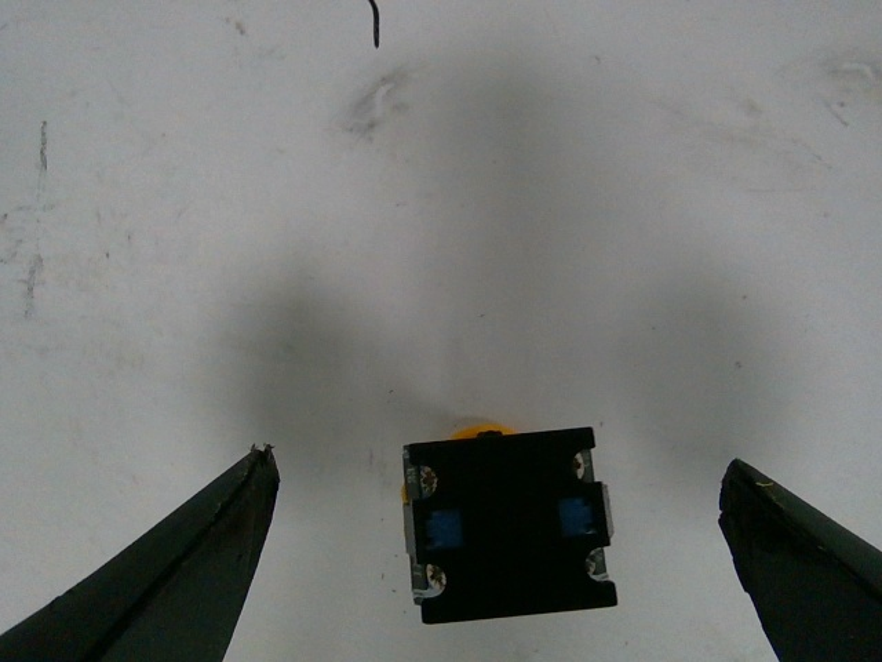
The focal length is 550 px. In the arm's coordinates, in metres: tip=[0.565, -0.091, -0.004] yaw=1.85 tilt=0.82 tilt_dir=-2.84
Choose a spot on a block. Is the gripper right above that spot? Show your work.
Block: pixel (509, 524)
Where the gripper would land: (490, 454)
Error right in the picture: about 0.003 m
Error up in the picture: about -0.012 m
Picture right, in the arm's axes = (cos(yaw), sin(yaw)) = (cos(1.85), sin(1.85)) = (-0.276, 0.961)
Picture up, in the arm's axes = (-sin(yaw), cos(yaw)) = (-0.961, -0.276)
Move = error right * picture right + error up * picture up = 0.003 * (-0.276, 0.961) + (-0.012) * (-0.961, -0.276) = (0.011, 0.006) m
New position = tip + move = (0.565, -0.091) + (0.011, 0.006) = (0.576, -0.085) m
Distance to move = sqrt(0.011^2 + 0.006^2) = 0.013 m
Lined up (within 0.02 m)? 0.013 < 0.02, so yes
